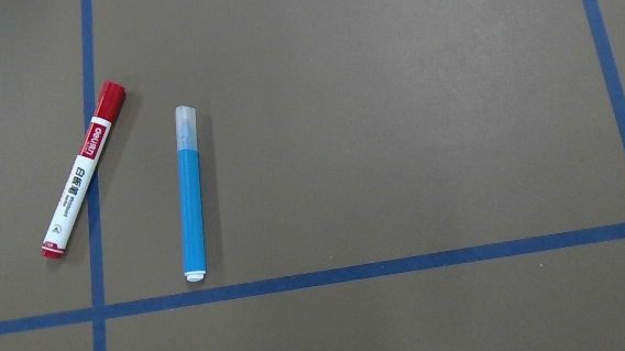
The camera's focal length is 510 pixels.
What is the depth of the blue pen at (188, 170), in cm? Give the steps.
Real span: about 13.4 cm
Endpoints: (185, 105), (195, 280)
Apparent span = sqrt((195 - 185)^2 + (280 - 105)^2) = 175 px
Depth = focal length * real span / apparent span = 510 * 13.4 / 175 = 39.1 cm
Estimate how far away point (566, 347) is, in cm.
32.6
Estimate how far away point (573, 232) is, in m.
0.340
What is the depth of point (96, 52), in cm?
42.8
